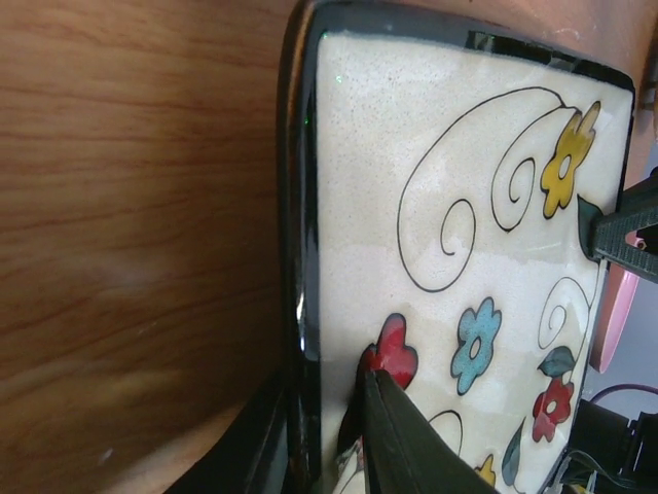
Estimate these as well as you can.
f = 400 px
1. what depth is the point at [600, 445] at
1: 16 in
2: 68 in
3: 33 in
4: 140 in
1
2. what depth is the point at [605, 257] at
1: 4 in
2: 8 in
2
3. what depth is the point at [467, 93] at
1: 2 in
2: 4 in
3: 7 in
2
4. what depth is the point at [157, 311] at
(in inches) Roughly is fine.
3 in
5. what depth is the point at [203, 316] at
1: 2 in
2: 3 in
2
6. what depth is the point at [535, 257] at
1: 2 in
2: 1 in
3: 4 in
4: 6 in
4
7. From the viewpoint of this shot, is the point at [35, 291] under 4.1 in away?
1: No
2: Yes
2
